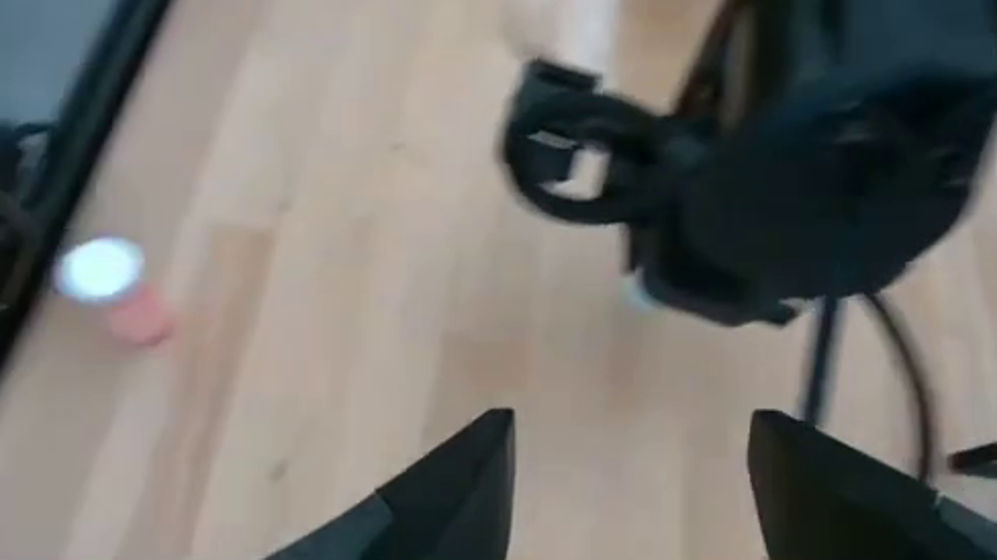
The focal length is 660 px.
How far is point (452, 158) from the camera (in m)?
0.41
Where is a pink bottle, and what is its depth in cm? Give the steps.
Pixel: (101, 266)
Endpoints: (102, 312), (144, 260)
Size in pixels = √((144 - 102)² + (312 - 260)²) = 67 px
Physical size ≈ 2.8 cm
Distance from the camera = focal length × physical size / size in pixels = 660 × 2.8 / 67 = 27.6 cm
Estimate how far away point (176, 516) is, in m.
0.29
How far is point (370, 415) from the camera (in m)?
0.33
